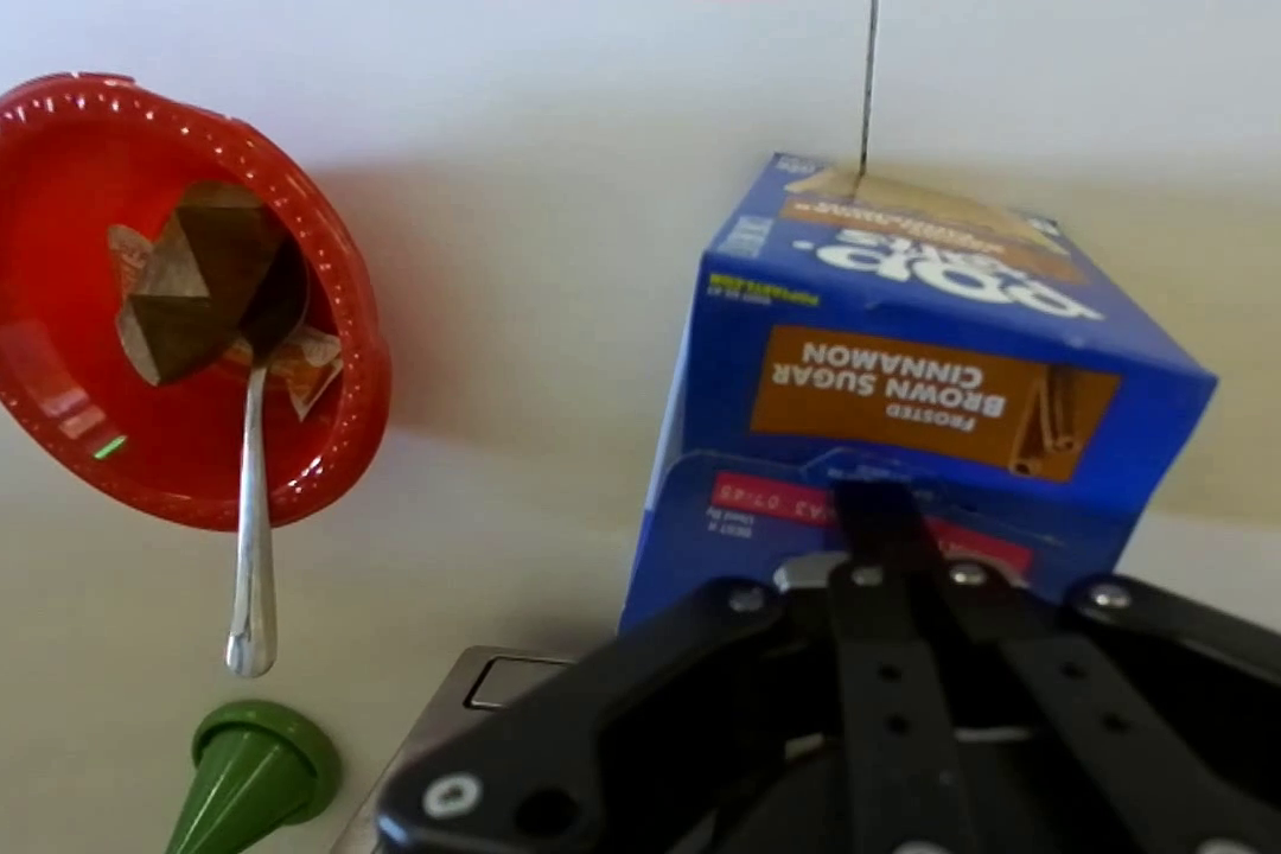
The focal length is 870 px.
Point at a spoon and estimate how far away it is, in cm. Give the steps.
Location: (253, 558)
Edge pixels: (240, 676), (279, 249)
Apparent span = √((279 − 240)² + (676 − 249)²) = 429 px
Real span ≈ 14.6 cm
Distance = focal length × real span / apparent span = 870 × 14.6 / 429 = 29.6 cm
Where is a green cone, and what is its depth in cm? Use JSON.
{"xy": [256, 776], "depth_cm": 39.5}
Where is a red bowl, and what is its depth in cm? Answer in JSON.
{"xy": [46, 357], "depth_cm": 30.1}
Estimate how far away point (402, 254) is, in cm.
30.5
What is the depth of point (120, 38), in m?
0.289
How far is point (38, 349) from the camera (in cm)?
29.9
